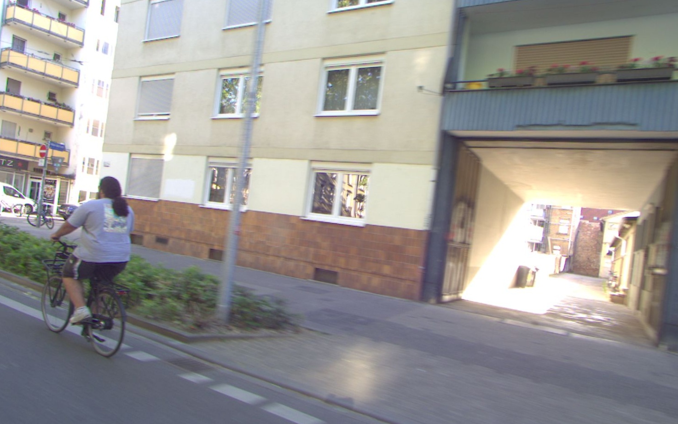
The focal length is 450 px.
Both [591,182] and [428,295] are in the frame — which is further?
[591,182]

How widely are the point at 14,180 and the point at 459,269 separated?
105 feet

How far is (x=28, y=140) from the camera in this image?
103ft

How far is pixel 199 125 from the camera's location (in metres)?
15.0

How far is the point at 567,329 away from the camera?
9.39 meters

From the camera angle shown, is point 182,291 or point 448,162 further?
point 448,162

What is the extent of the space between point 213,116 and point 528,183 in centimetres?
1069

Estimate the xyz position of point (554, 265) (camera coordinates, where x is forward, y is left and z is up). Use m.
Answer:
(42.49, -20.13, -4.82)

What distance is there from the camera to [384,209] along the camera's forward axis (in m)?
11.4

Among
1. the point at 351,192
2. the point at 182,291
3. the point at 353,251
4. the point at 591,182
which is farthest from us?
the point at 351,192

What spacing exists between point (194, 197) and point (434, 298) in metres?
8.48

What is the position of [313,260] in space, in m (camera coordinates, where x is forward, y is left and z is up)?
(12.24, 0.69, -1.26)

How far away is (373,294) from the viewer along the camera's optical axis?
36.6 feet

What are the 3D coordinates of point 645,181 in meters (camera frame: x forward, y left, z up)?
(12.65, -8.40, 0.80)

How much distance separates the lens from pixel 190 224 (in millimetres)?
14731

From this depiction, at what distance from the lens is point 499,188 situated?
50.3 ft

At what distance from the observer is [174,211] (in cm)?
1518

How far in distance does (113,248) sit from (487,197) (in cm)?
1167

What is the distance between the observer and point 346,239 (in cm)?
1180

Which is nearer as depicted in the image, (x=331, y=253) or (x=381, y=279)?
(x=381, y=279)

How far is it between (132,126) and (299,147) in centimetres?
763

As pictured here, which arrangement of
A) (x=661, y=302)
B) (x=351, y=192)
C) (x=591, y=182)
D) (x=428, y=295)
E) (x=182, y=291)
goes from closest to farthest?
(x=182, y=291), (x=661, y=302), (x=428, y=295), (x=591, y=182), (x=351, y=192)

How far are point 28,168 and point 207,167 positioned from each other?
79.9 ft
